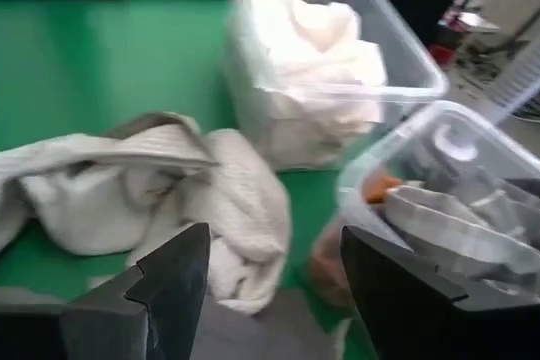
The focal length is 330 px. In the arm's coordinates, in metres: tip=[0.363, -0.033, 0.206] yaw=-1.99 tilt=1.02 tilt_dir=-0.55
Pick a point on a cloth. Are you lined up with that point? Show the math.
Cloth: pixel (108, 188)
Going straight down, the gripper lands at: (210, 348)
Offset right in the picture ≈ -0.097 m
Offset up in the picture ≈ 0.103 m
Picture right, in the arm's axes = (cos(yaw), sin(yaw)) = (cos(-1.99), sin(-1.99)) = (-0.407, -0.913)
Picture up, in the arm's axes = (-sin(yaw), cos(yaw)) = (0.913, -0.407)
Move = offset right · picture right + offset up · picture up = -0.097 · (-0.407, -0.913) + 0.103 · (0.913, -0.407) = (0.134, 0.047) m
Target = tip + move = (0.363, -0.033) + (0.134, 0.047) = (0.497, 0.014) m
Distance to move = √(0.134² + 0.047²) = 0.142 m
Lined up (within 0.02 m)? 0.142 ≥ 0.02, so no
